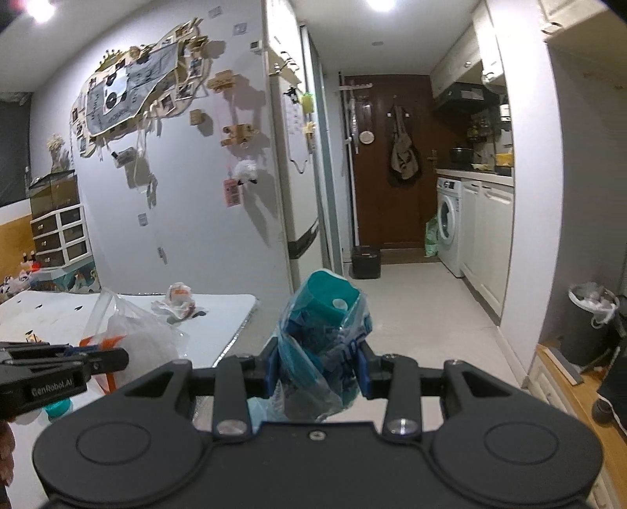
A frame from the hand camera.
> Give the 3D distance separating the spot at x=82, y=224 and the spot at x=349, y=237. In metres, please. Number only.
2.37
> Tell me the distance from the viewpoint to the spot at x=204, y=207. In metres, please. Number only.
1.09
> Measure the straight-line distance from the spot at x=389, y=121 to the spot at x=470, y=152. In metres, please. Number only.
0.91
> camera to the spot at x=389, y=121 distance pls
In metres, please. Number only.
2.73
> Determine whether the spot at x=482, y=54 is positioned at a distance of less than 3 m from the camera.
yes
